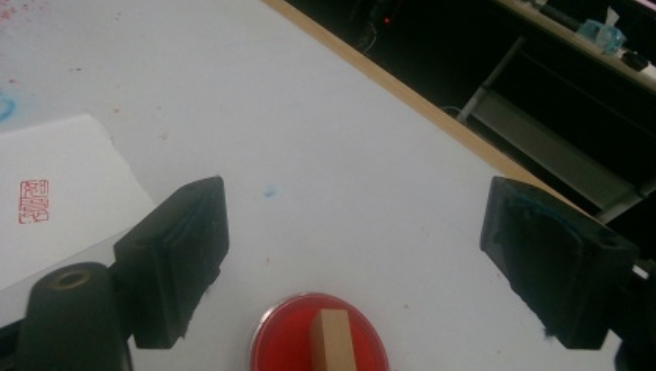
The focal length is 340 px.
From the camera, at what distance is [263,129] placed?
314 mm

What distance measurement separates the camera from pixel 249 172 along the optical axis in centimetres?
27.0

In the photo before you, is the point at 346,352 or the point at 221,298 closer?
the point at 346,352

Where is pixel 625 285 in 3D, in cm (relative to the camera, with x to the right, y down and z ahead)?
(5.8, 1.9, 6.6)

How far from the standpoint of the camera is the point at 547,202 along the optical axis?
0.262 feet

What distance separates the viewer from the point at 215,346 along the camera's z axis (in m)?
0.18

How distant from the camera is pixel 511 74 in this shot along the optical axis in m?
1.47

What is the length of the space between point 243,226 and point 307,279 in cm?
5.7

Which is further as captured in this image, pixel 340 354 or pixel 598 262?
pixel 340 354

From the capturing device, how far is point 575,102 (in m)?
1.36

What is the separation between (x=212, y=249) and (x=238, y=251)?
13.7cm

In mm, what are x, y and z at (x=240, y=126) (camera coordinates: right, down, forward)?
(-79, -54, 306)

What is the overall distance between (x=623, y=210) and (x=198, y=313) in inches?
68.51

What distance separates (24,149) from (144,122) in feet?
0.25

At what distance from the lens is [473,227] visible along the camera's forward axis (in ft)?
1.06

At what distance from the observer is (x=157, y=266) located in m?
0.06

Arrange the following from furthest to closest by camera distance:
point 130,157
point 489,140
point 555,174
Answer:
point 489,140
point 555,174
point 130,157
